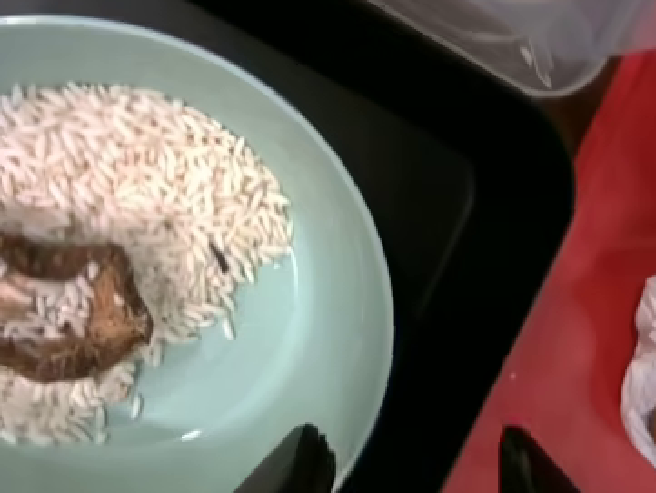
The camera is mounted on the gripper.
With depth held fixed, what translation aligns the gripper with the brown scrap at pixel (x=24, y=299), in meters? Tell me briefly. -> The offset is 0.076 meters left and 0.012 meters up.
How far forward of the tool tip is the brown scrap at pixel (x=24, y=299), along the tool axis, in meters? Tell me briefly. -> 0.029 meters in the pointing direction.
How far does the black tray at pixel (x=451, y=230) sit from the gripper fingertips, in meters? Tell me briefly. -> I estimate 0.092 meters.
